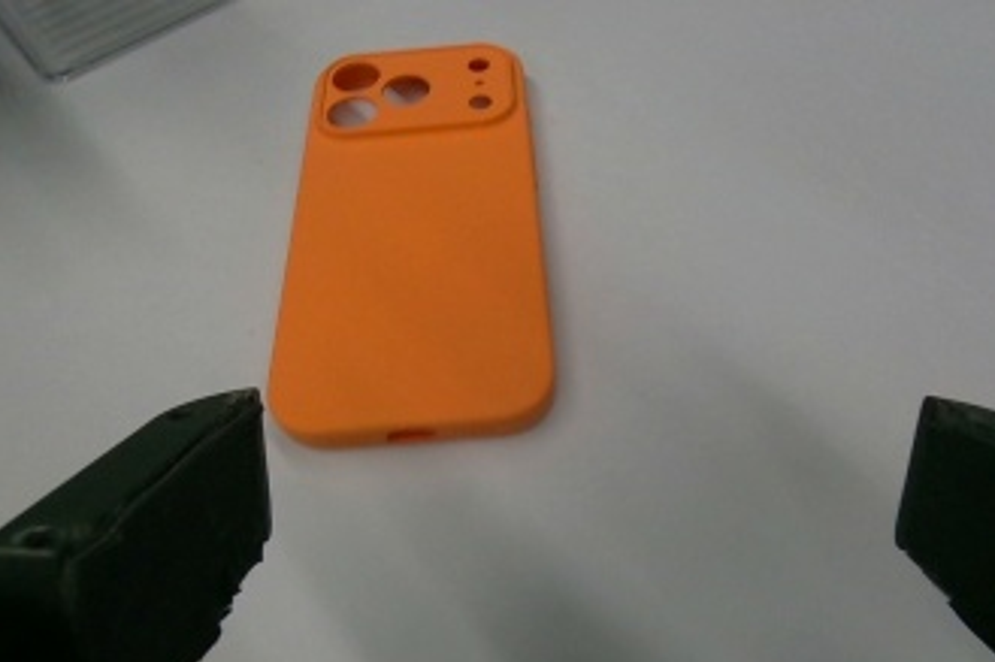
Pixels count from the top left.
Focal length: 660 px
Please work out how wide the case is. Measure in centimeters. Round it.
8 centimeters
